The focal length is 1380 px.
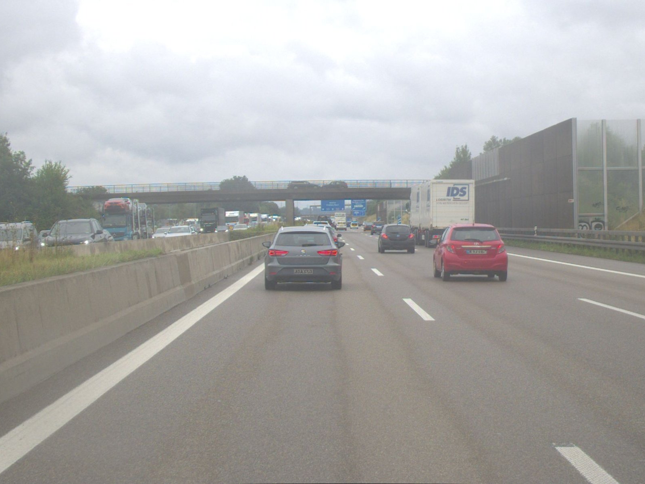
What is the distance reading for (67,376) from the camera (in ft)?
44.2

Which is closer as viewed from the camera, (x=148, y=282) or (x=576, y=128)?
(x=148, y=282)

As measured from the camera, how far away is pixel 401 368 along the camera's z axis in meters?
14.4

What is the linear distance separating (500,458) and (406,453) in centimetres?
64

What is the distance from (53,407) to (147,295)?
8.97 m

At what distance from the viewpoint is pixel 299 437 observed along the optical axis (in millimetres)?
9754

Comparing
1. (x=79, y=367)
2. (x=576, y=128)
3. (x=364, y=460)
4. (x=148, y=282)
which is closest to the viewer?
(x=364, y=460)

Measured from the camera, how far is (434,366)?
14.5 metres

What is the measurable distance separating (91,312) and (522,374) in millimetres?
5037

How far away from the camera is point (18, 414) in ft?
35.7

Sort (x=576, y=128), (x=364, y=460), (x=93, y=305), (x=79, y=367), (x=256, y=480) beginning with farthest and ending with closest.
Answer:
(x=576, y=128), (x=93, y=305), (x=79, y=367), (x=364, y=460), (x=256, y=480)

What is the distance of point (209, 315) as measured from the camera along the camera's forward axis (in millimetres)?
22160

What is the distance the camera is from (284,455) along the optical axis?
355 inches

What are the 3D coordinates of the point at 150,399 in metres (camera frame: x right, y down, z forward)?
(-1.47, 1.33, 11.81)

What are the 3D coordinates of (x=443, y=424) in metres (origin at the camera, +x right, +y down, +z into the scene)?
(0.92, 1.38, 10.53)

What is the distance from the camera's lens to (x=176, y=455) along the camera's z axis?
8.98 metres

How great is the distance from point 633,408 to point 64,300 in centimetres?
607

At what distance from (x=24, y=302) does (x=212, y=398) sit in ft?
6.64

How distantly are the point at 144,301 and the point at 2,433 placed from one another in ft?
32.9

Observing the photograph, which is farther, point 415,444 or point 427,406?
point 427,406

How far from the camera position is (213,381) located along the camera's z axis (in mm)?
13077

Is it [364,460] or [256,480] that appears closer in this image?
[256,480]

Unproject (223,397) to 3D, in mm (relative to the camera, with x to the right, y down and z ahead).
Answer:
(-859, 1339, 11954)
